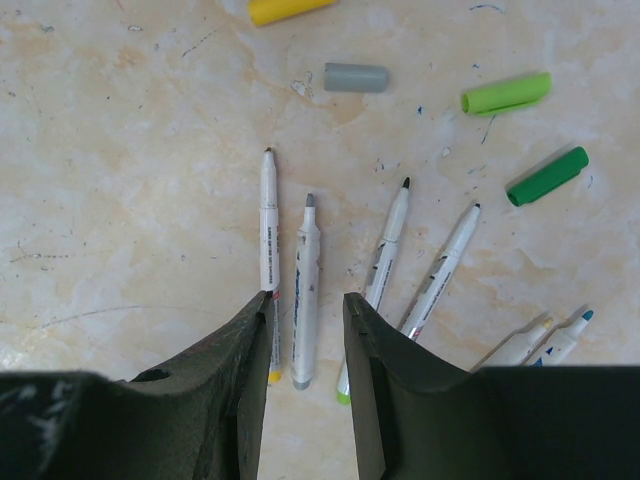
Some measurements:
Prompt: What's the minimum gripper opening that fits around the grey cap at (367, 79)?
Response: My estimate is 1.2 cm.

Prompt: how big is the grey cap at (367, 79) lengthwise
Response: Somewhere around 3.0 cm.

